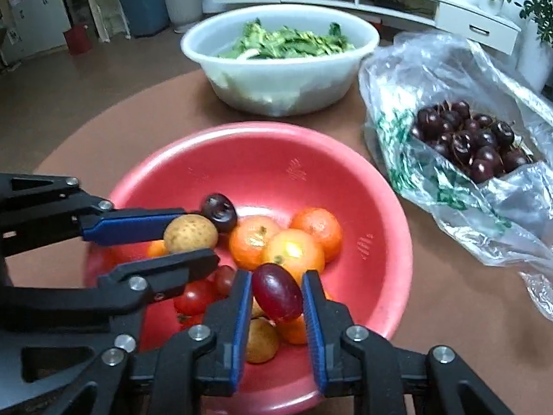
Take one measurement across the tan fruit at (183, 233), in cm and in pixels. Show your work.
Actual span ~ 2.7 cm
Endpoints: (163, 236), (216, 229)
Apparent span = sqrt((216 - 163)**2 + (236 - 229)**2) = 53 px
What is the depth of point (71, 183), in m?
0.125
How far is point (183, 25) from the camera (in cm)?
183.0
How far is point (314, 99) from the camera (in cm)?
28.7
